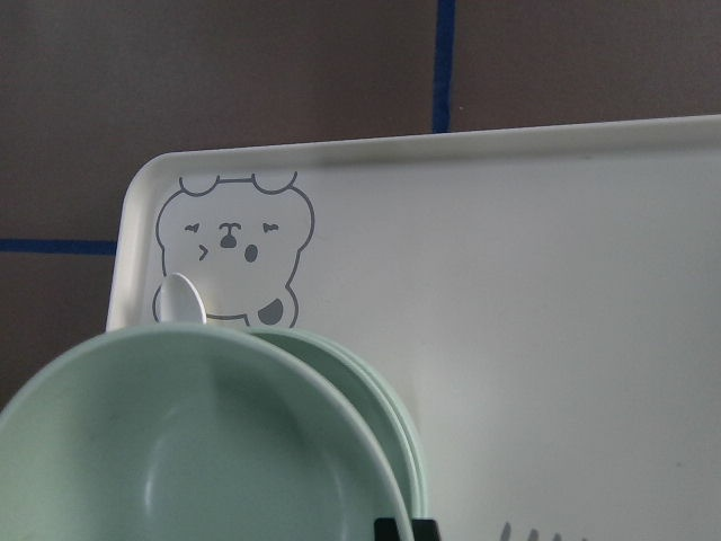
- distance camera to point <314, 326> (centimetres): 28
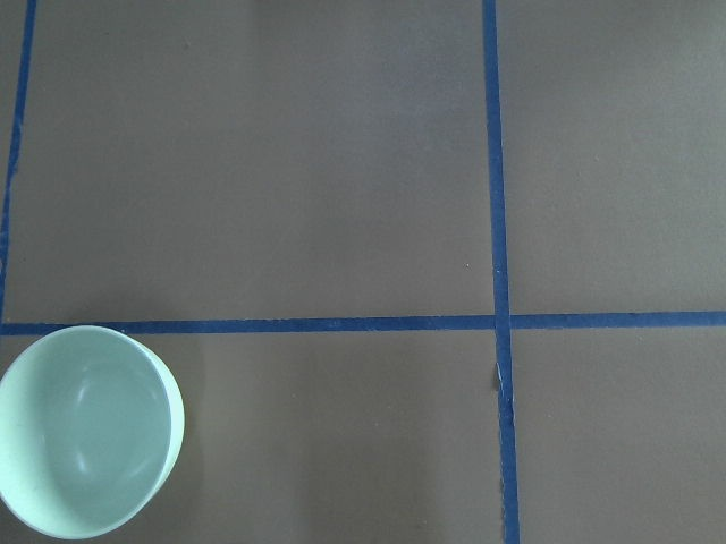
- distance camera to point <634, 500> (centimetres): 34
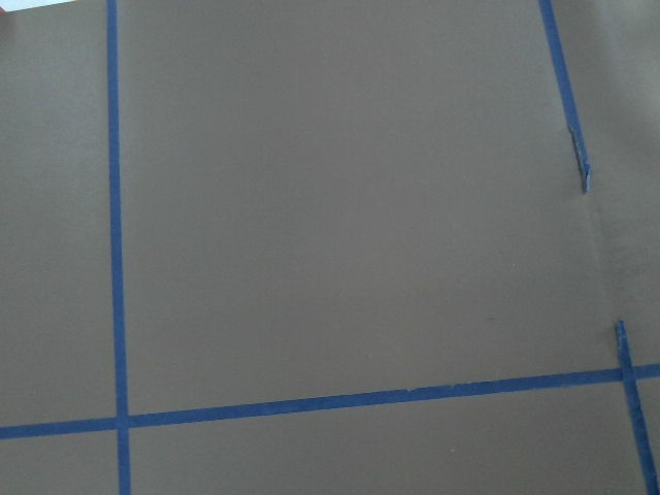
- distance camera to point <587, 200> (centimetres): 39
